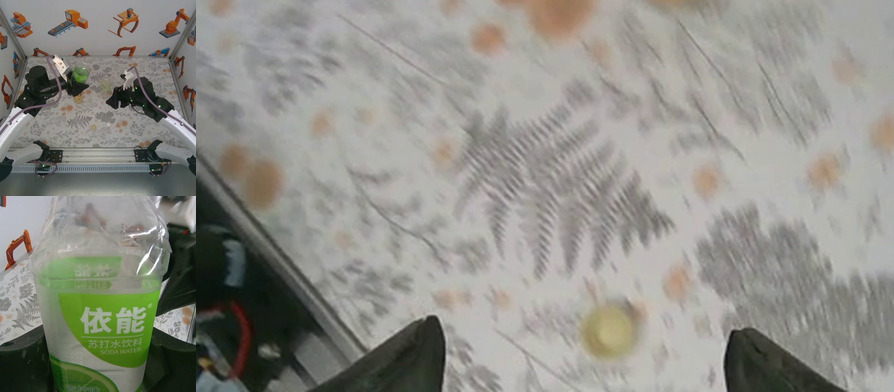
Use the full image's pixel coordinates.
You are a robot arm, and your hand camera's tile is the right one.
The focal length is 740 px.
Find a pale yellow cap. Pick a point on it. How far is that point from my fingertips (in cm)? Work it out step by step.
Where the fingertips would meet: pixel (583, 337), depth: about 14.9 cm
Pale yellow cap: pixel (610, 331), depth: about 41.6 cm
Ahead = object depth - fingertip depth = 41.6 - 14.9 = 26.7 cm
Right of the fingertips: about 1.2 cm
Down from the fingertips: about 3.1 cm
Distance = sqrt(ahead^2 + right^2 + down^2) = sqrt(26.7^2 + 1.2^2 + 3.1^2) = 26.9 cm
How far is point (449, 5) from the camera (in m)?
0.505
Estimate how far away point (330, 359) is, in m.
0.501
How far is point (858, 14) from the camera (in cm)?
38.6
